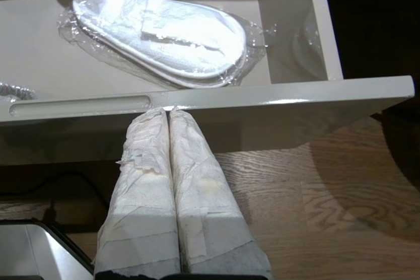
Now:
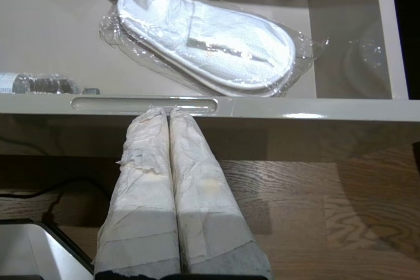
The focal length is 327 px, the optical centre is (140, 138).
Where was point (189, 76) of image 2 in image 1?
[146, 69]
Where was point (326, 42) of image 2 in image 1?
[274, 29]
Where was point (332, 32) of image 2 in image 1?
[279, 20]
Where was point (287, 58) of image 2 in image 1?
[238, 46]
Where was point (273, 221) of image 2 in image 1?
[253, 211]
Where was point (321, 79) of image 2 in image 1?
[273, 66]
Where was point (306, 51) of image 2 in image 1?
[256, 39]
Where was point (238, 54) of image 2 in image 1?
[190, 44]
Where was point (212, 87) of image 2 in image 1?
[168, 78]
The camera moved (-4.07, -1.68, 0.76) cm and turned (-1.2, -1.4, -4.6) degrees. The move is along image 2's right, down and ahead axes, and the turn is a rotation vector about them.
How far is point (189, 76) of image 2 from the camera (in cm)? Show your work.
In image 1: (146, 69)
Lens distortion: small
Corrected for the turn = (146, 69) rotated by (1.2, 1.4, 4.6) degrees = (160, 63)
Parallax in x = 160 - 189 = -29 px
Pixels from centre = 160 - 140 = 20 px
Depth = (focal length * move right - pixels from centre * move ahead) / parallax = (327 * (-4.07) - 20 * 0.76) / (-29) = (-1330.89 - 15.2) / (-29) = -1346.09 / (-29) = 46.4 cm
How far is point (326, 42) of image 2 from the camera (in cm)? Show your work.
In image 1: (274, 29)
Lens distortion: small
Corrected for the turn = (274, 29) rotated by (1.2, 1.4, 4.6) degrees = (293, 32)
Parallax in x = 293 - 326 = -33 px
Pixels from centre = 293 - 140 = 153 px
Depth = (focal length * move right - pixels from centre * move ahead) / parallax = (327 * (-4.07) - 153 * 0.76) / (-33) = (-1330.89 - 116.28) / (-33) = -1447.17 / (-33) = 43.9 cm
